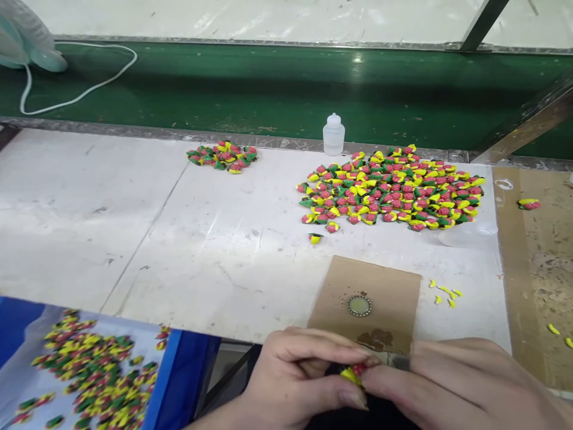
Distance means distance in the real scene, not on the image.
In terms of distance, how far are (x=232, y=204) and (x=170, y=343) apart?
365 mm

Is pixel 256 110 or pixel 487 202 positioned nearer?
pixel 487 202

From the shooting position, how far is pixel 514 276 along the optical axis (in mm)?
195

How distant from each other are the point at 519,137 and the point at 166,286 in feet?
1.89

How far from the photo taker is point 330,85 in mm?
413

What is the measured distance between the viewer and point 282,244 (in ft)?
0.98

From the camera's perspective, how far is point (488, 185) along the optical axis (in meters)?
0.25

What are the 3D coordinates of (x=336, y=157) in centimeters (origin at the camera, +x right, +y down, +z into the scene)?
(9.3, -14.1, 33.5)

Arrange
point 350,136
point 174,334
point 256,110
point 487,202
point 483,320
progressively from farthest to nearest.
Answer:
point 256,110 → point 174,334 → point 350,136 → point 487,202 → point 483,320

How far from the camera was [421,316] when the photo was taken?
211mm

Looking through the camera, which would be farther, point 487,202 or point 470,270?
point 487,202

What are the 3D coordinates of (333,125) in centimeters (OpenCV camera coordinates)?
(7.1, -17.7, 27.2)

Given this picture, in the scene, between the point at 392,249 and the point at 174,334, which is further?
the point at 174,334

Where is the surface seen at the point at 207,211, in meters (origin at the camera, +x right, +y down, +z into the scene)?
(-0.130, -0.008, 0.360)

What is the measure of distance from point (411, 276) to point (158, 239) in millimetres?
403

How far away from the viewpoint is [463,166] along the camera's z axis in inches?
10.56

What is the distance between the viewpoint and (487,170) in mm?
253

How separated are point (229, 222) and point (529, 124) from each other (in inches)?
17.93

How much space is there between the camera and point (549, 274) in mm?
186

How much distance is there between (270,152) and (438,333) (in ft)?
1.49

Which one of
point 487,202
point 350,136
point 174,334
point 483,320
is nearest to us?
point 483,320

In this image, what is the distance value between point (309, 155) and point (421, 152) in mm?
206

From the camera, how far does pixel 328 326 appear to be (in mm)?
228
